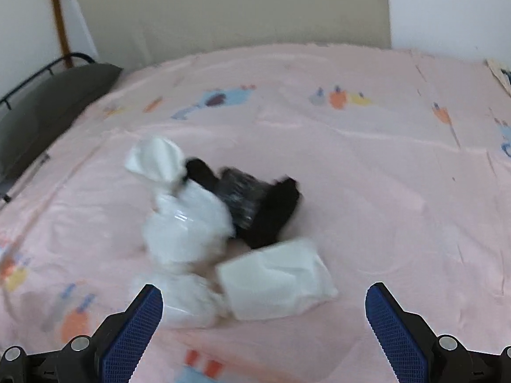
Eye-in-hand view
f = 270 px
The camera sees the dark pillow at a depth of 533 millimetres.
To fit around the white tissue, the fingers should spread 76 millimetres.
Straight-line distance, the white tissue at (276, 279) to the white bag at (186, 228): 82 millimetres.
